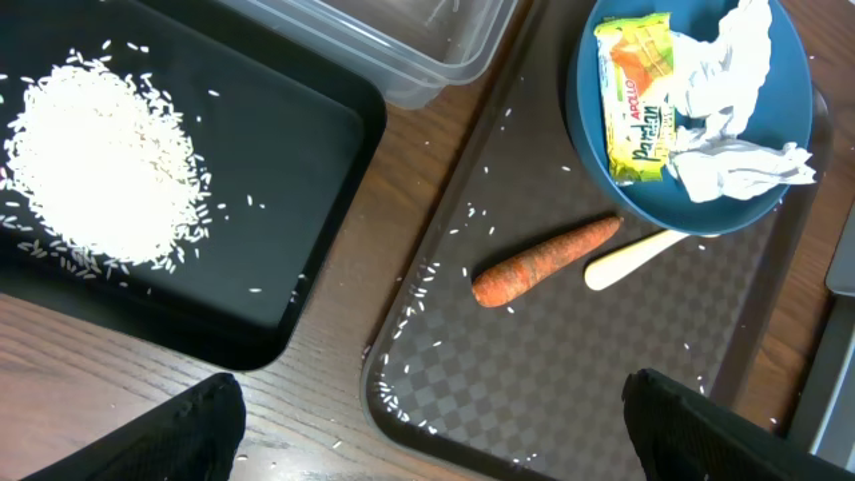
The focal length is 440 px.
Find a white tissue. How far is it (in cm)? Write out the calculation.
Pixel: (738, 169)
Edges: (683, 183), (806, 151)
Apparent size = √((806 − 683)² + (183 − 151)²) = 127 px
Physical size ≈ 9.0 cm
Depth = focal length × physical size ÷ apparent size = 440 × 9.0 ÷ 127 = 31.2 cm
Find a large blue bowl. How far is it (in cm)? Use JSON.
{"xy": [657, 199], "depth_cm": 33.1}
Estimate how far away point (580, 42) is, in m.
0.283
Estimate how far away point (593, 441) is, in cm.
34.2
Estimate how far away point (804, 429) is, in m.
0.370
